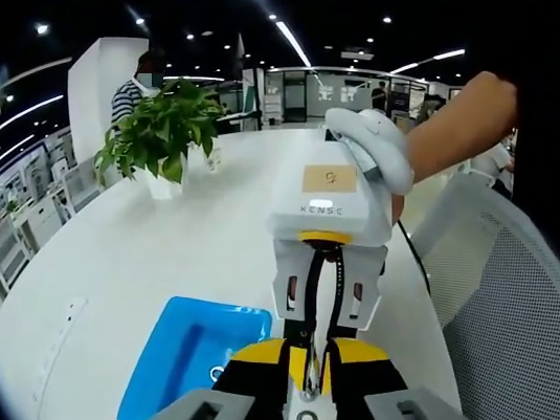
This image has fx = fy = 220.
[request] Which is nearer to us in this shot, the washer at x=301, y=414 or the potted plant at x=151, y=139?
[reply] washer
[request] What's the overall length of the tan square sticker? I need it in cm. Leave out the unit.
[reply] 2.4
